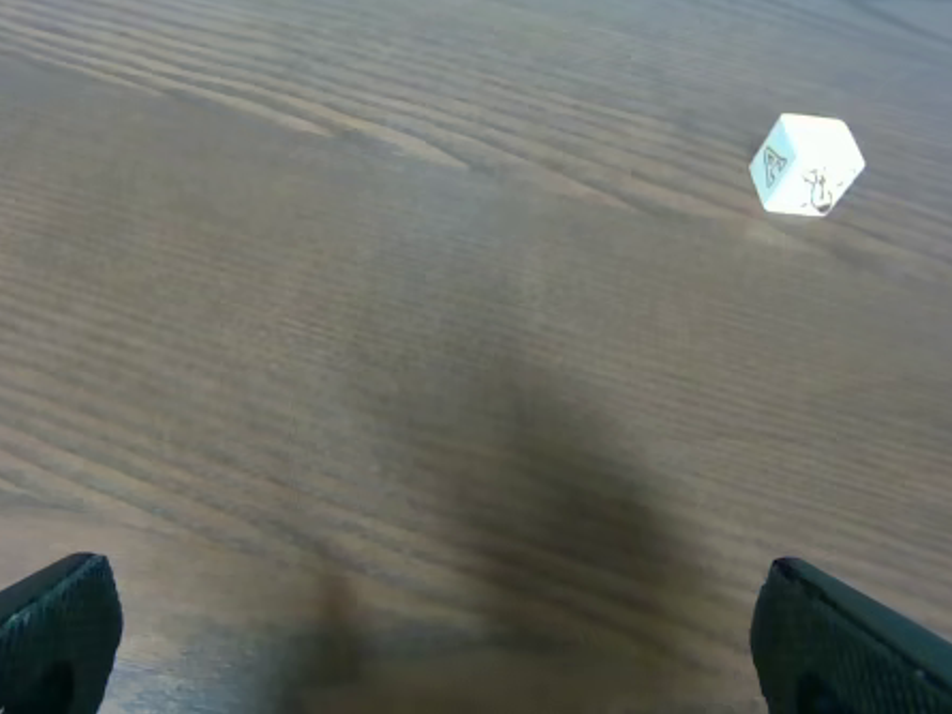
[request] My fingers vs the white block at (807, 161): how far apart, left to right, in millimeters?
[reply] right 156 millimeters
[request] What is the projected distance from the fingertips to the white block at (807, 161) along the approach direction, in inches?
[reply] roughly 8.7 inches
